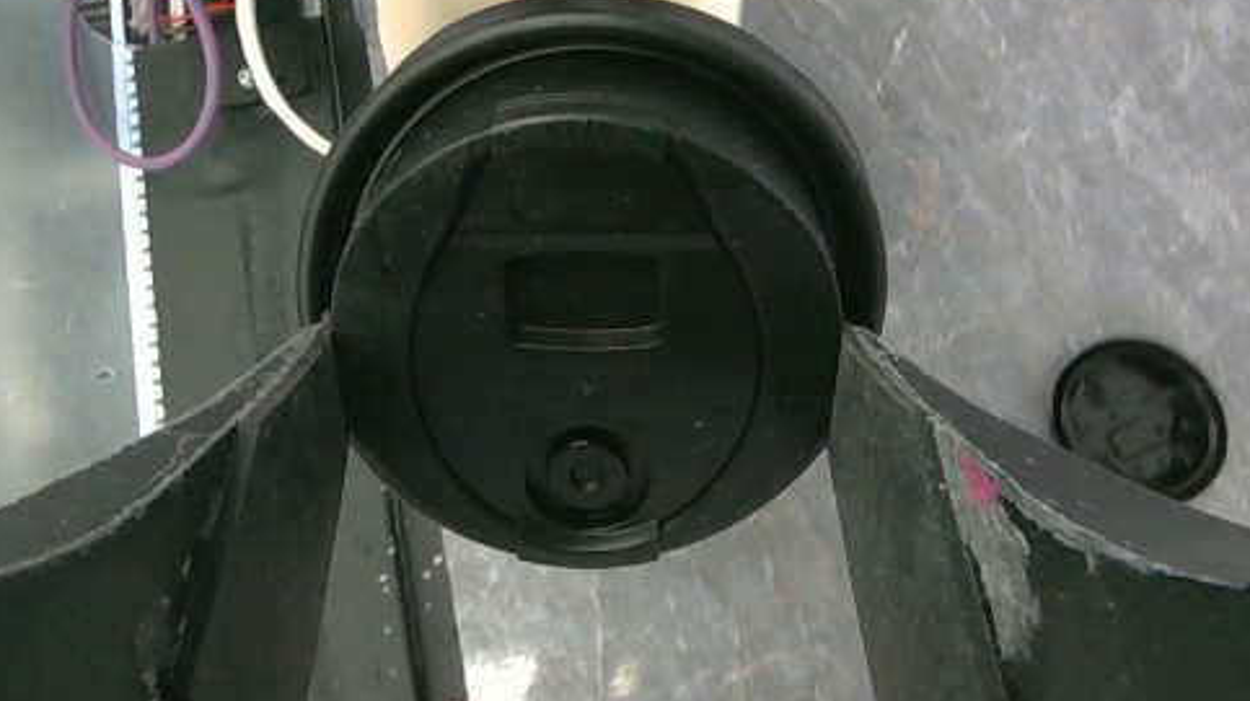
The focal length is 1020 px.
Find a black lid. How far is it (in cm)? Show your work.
Pixel: (1134, 404)
Opposite edges: (1065, 372), (1225, 452)
Apparent size = sqrt((1225 - 1065)^2 + (452 - 372)^2) = 179 px
Actual size: about 8.9 cm
Distance = focal length * actual size / apparent size = 1020 * 8.9 / 179 = 50.7 cm
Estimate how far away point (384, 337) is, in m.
0.138
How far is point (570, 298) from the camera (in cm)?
13.8
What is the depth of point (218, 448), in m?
0.099
